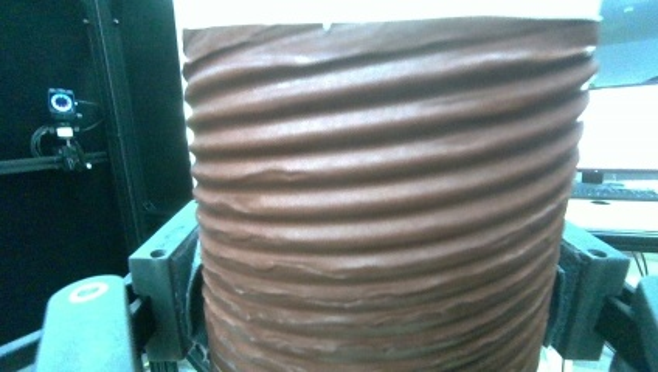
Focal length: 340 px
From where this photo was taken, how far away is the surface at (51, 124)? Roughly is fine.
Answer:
Approximately 109cm
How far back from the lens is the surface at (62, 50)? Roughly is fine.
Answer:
Approximately 109cm
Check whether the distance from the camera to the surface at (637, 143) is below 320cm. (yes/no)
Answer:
Yes
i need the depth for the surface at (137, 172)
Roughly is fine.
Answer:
Approximately 130cm
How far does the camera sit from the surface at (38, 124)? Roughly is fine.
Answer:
Approximately 106cm
